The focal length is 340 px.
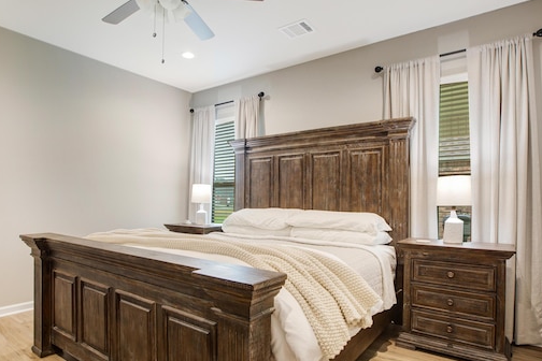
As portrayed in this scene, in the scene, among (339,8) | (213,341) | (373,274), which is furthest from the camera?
(339,8)

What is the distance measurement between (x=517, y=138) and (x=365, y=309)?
6.66 ft

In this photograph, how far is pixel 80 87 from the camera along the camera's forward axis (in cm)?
392

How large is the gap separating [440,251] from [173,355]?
1942 mm

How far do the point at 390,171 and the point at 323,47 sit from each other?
1.52m

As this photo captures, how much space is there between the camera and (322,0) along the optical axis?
2.82 metres

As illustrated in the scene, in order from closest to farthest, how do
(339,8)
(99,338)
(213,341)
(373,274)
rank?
(213,341)
(99,338)
(373,274)
(339,8)

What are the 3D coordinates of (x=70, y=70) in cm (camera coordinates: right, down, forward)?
(-226, -123, 383)

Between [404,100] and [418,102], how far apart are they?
0.13 metres

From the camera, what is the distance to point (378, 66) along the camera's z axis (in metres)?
3.48

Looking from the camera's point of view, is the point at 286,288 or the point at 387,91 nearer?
the point at 286,288

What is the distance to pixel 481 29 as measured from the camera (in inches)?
117

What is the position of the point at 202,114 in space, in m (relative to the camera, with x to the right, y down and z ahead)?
(-1.00, -0.96, 4.98)

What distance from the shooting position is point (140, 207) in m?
4.48

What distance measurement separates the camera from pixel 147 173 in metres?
4.60

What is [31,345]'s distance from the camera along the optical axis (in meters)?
2.51

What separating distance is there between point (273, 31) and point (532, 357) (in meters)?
3.43

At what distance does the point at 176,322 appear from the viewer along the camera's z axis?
1452 millimetres

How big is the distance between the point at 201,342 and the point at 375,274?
1.36m

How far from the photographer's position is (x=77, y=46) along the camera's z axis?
3.73 metres

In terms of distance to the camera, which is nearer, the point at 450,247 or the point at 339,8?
the point at 450,247

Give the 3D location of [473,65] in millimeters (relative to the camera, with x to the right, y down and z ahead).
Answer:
(1752, -994, 2959)

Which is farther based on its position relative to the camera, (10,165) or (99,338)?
(10,165)
